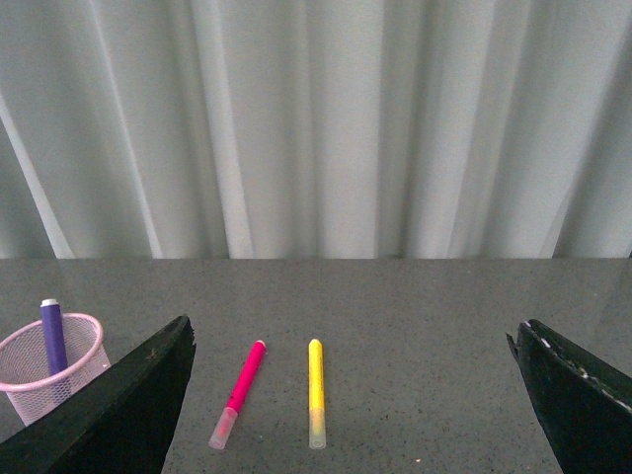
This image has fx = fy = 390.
Up or down, and how much, to bring the fingers in line with the yellow marker in the wrist camera picture? Roughly is fine.
Answer:
Down: 26 cm.
where's the pink pen at column 218, row 439 from the tool tip, lateral vertical and depth
Roughly is fine.
Answer:
Left: 10 cm; down: 27 cm; forward: 14 cm.
Operator question: is the purple pen at column 49, row 310 on the right of the gripper?
Answer:
No.
Give the along-axis distance from the fingertip plane to the purple pen at column 49, row 310. Roughly is fine.
Answer:
18 cm.
Still short of the yellow marker after the jaws advance 30 cm straight ahead?
Answer:
No.
